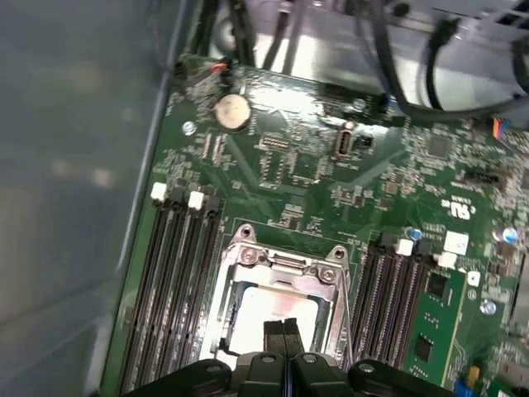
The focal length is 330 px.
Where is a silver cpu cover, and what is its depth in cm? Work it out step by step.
Location: (265, 283)
Edge pixels: (215, 289), (347, 318)
Size in the image = sqrt((347 - 215)^2 + (318 - 289)^2) = 135 px
Physical size ≈ 7.8 cm
Distance = focal length * physical size / size in the image = 330 * 7.8 / 135 = 19.1 cm
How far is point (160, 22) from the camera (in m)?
0.165
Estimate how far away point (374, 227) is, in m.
0.192
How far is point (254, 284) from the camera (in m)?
0.185
